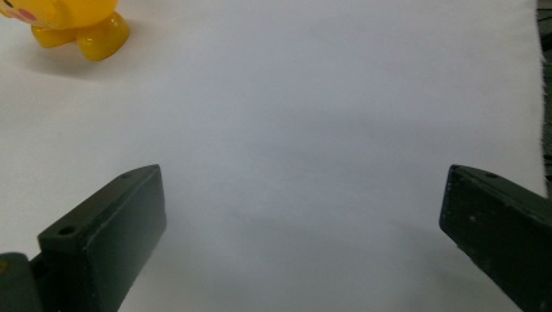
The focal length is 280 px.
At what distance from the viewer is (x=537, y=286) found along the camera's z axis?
6.0 centimetres

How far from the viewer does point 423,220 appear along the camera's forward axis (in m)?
0.117

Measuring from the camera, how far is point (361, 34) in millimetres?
194

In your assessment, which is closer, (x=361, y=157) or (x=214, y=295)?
(x=214, y=295)

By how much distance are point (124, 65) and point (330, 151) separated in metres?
0.168

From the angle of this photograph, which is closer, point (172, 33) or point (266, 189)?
point (266, 189)

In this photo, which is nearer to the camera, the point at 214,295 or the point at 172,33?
the point at 214,295

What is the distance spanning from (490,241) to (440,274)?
0.139 ft

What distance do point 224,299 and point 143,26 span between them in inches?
9.04

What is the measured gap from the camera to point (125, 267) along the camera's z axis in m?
0.070

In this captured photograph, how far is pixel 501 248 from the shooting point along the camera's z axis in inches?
2.66

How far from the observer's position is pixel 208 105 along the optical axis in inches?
6.82

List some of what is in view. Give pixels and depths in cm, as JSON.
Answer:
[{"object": "yellow toy", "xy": [72, 25], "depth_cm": 19.4}]

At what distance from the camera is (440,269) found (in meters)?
0.106

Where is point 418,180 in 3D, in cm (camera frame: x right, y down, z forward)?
(6.5, 1.1, 12.8)

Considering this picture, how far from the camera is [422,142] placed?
13.9 cm

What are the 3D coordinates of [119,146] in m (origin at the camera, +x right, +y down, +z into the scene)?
(-0.091, -0.005, 0.164)

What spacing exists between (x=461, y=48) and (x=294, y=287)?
0.171 m
